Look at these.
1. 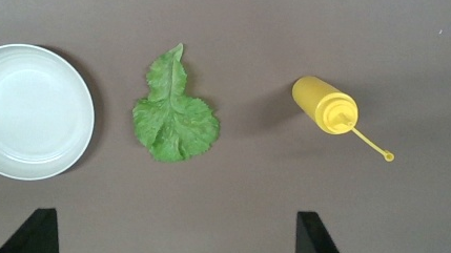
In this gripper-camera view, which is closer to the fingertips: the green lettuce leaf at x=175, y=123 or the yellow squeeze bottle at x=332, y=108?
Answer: The yellow squeeze bottle
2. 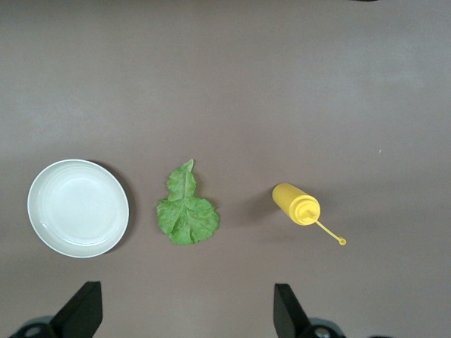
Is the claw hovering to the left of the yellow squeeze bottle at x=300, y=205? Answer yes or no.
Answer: Yes
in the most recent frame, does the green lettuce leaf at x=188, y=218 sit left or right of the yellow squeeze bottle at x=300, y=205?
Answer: Left
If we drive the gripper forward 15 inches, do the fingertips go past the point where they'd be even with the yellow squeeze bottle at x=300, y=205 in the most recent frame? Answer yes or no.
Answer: Yes
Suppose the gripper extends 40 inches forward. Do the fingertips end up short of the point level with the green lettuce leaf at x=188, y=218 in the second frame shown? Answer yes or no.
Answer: No
